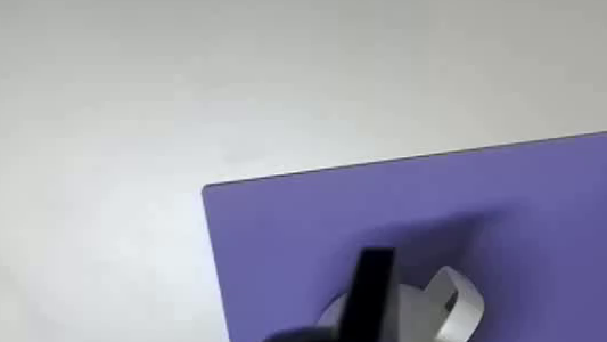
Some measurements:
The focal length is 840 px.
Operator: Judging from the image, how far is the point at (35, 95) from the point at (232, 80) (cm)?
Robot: 9.7 cm
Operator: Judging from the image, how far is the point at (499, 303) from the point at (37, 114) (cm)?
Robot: 26.0 cm
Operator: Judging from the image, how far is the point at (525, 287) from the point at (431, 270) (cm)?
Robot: 5.4 cm
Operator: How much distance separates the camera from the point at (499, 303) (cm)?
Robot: 45.5 cm
